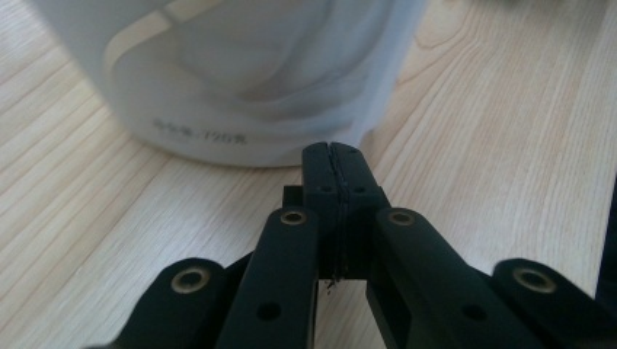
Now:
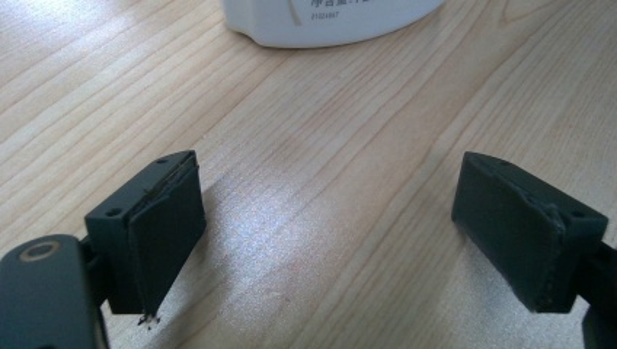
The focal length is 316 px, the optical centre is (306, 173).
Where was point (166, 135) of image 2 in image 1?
[32, 274]
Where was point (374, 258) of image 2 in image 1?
out of view
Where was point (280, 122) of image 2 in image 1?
[168, 236]
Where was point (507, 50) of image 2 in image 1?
[400, 116]
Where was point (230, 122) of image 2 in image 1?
[111, 245]
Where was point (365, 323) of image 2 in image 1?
out of view
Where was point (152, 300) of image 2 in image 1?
on the gripper
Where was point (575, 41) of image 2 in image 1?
[461, 100]
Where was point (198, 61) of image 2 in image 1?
[68, 169]
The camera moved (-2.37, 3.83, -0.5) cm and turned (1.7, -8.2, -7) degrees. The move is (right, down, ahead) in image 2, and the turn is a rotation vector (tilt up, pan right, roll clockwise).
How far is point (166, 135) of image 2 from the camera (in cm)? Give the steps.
Match in image 1: (32, 274)
Lens distortion: small
Without the rotation = (32, 274) rotated by (-1.7, 8.2, 7) degrees = (92, 245)
Shift in y = 245 - 135 = 110 px
Pixels from centre = 245 - 173 = 72 px
Depth = (focal length · move down - pixels from centre · move ahead) / shift = (316 · 3.83 - 72 · (-0.5)) / 110 = (1210.28 - (-36)) / 110 = 1246.28 / 110 = 11.3 cm
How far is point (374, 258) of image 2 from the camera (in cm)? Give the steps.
Match in image 1: out of view, so can't triangulate
Estimated depth ≈ 9.7 cm
